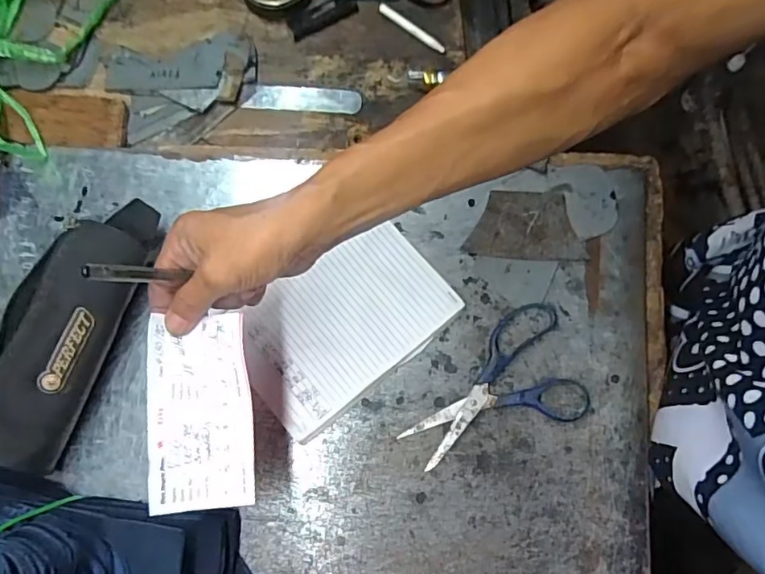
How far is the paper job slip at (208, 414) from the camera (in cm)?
37.0
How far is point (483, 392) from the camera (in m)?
0.47
